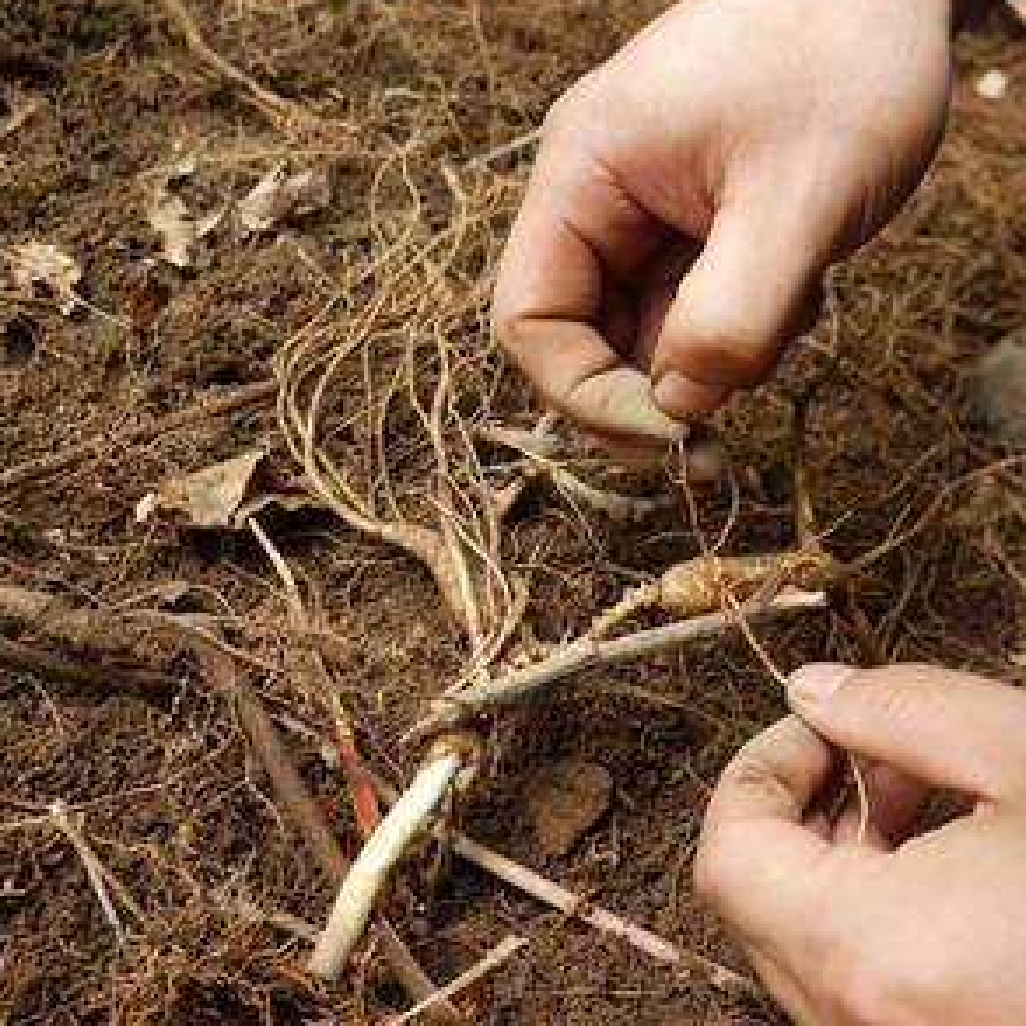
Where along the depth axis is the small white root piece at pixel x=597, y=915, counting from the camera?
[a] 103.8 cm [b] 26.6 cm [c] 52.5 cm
c
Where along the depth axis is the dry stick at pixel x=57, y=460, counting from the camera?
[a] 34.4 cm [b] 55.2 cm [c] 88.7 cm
b
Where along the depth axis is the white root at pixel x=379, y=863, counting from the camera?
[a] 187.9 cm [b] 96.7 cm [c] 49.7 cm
c
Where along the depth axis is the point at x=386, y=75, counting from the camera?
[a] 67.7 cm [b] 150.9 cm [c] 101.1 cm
a
